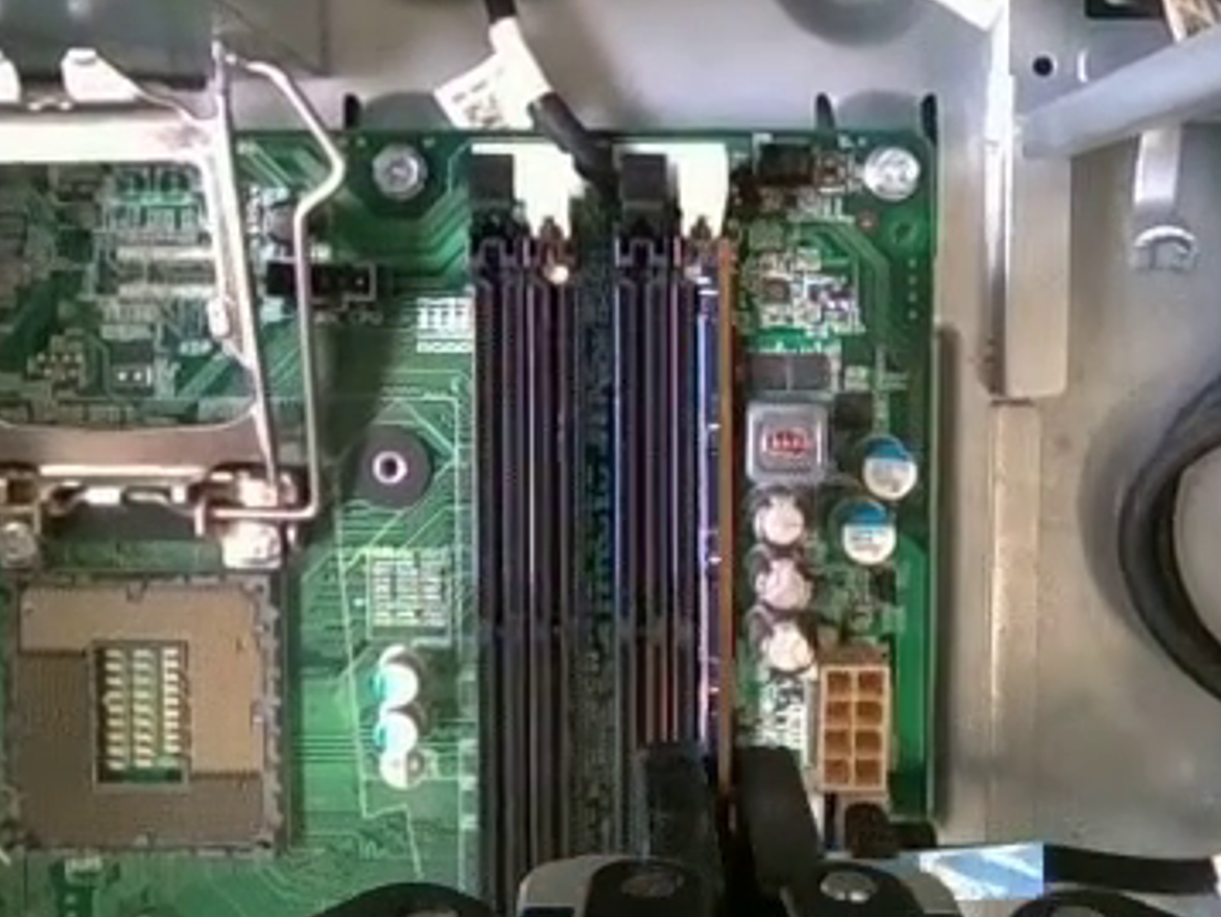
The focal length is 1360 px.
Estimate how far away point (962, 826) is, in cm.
21.5
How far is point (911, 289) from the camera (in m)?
0.201
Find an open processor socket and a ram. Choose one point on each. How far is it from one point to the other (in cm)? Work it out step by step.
Open processor socket: at (152, 713), depth: about 20.2 cm
Ram: at (719, 525), depth: about 19.0 cm
Gap across the image: about 8.9 cm
Depth gap = 20.2 - 19.0 = 1.2 cm
Straight-line distance = sqrt(gap across the image^2 + depth gap^2) = sqrt(8.9^2 + 1.2^2) = 9.0 cm
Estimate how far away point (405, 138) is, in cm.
19.8
